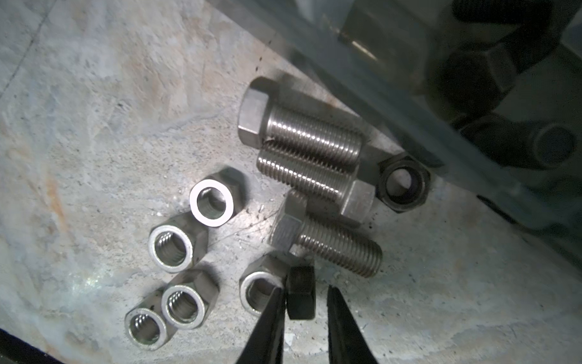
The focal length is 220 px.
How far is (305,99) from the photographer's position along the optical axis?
9.8 cm

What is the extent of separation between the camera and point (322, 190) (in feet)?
0.282

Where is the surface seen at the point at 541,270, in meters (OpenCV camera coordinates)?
(0.116, 0.038, 0.094)

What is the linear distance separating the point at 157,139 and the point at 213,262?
66 mm

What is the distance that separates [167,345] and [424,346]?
143mm

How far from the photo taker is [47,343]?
0.148 metres

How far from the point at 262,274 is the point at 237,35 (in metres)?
0.103

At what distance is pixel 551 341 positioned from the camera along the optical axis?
0.323 feet

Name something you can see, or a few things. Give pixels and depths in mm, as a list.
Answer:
- black nut [300, 301]: 94 mm

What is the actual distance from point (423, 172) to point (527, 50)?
0.153 feet

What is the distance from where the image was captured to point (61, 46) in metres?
0.112

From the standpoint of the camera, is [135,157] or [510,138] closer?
[510,138]

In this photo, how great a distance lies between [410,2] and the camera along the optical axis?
83mm

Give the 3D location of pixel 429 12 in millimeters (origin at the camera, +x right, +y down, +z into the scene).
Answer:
(56, -64, 82)

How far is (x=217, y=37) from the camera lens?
99 millimetres

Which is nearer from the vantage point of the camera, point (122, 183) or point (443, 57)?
point (443, 57)

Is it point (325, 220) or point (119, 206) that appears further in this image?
point (119, 206)

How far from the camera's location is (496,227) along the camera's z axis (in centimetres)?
9.4
